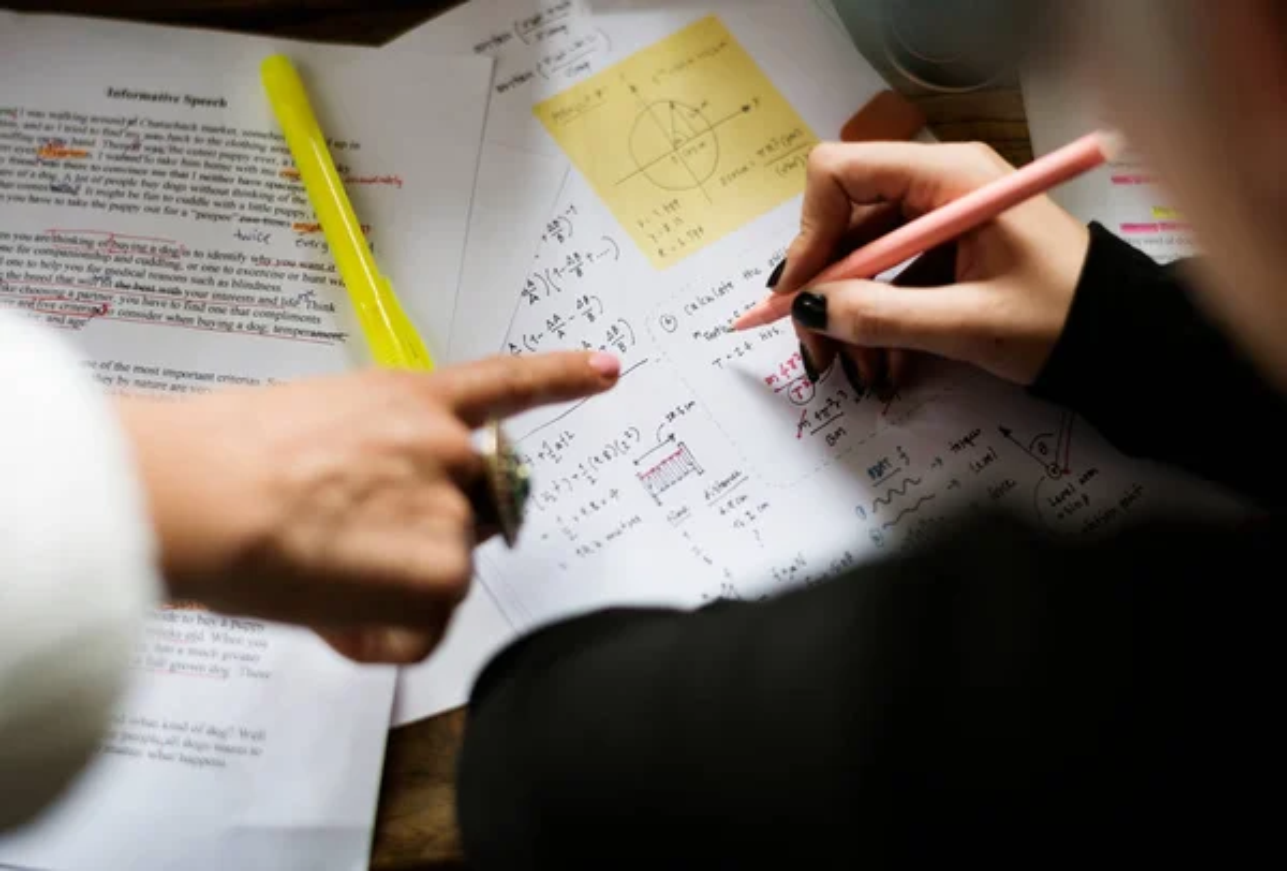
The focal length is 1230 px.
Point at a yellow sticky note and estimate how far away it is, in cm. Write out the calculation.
Pixel: (683, 140)
Opposite edges: (537, 116), (807, 157)
Size in the image = √((807 - 537)² + (157 - 116)²) = 273 px
Actual size ≈ 10.4 cm
Depth = focal length · actual size / size in the image = 1230 · 10.4 / 273 = 46.9 cm
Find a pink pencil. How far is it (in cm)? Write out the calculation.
Pixel: (949, 222)
Opposite edges: (734, 329), (1116, 140)
Size in the image = √((1116 - 734)² + (329 - 140)²) = 426 px
Actual size ≈ 14.0 cm
Depth = focal length · actual size / size in the image = 1230 · 14.0 / 426 = 40.4 cm
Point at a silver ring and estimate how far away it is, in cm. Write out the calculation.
Pixel: (505, 481)
Opposite edges: (494, 419), (513, 545)
Size in the image = √((513 - 494)² + (545 - 419)²) = 127 px
Actual size ≈ 3.8 cm
Depth = focal length · actual size / size in the image = 1230 · 3.8 / 127 = 36.8 cm
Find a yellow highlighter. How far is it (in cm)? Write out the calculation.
Pixel: (342, 224)
Opposite edges: (269, 58), (406, 367)
Size in the image = √((406 - 269)² + (367 - 58)²) = 338 px
Actual size ≈ 12.1 cm
Depth = focal length · actual size / size in the image = 1230 · 12.1 / 338 = 44.0 cm
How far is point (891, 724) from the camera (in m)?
0.294
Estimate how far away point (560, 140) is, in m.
0.467
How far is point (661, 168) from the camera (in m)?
0.464
